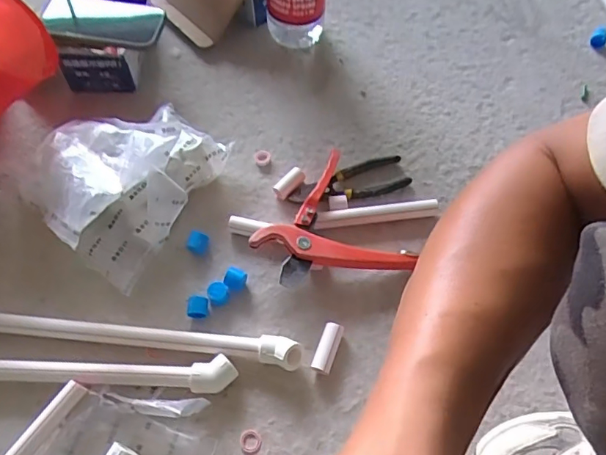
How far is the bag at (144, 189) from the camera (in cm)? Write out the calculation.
Endpoints: (171, 105), (66, 244)
True span ~ 20.4 cm
Span in pixels = sqrt((171 - 66)**2 + (244 - 105)**2) = 174 px
Focal length ~ 510 px
Distance = focal length * true span / span in pixels = 510 * 20.4 / 174 = 59.8 cm
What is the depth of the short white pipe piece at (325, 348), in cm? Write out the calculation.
Endpoints: (336, 323), (318, 372)
True span ~ 5.6 cm
Span in pixels = sqrt((336 - 318)**2 + (372 - 323)**2) = 52 px
Distance = focal length * true span / span in pixels = 510 * 5.6 / 52 = 54.9 cm
